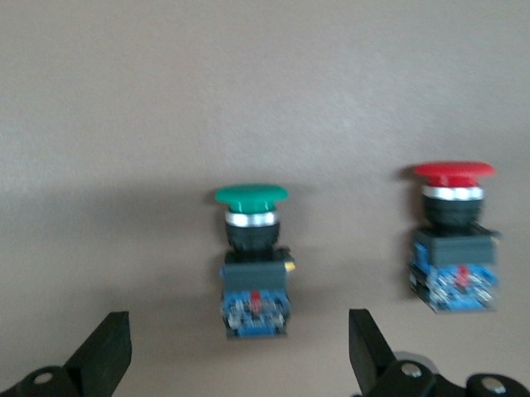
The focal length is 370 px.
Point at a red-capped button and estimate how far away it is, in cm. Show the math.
Location: (441, 174)
Endpoints: (454, 161), (454, 186)
Apparent size = 186 − 161 = 25 px
Physical size ≈ 1.3 cm
Depth = focal length × physical size ÷ apparent size = 370 × 1.3 ÷ 25 = 19.2 cm
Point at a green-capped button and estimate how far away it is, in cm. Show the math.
Location: (254, 198)
Endpoints: (216, 198), (284, 198)
Apparent size = 284 − 216 = 68 px
Physical size ≈ 3.4 cm
Depth = focal length × physical size ÷ apparent size = 370 × 3.4 ÷ 68 = 18.5 cm
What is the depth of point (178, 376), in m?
0.220
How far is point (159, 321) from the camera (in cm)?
21.8
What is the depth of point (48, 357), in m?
0.218
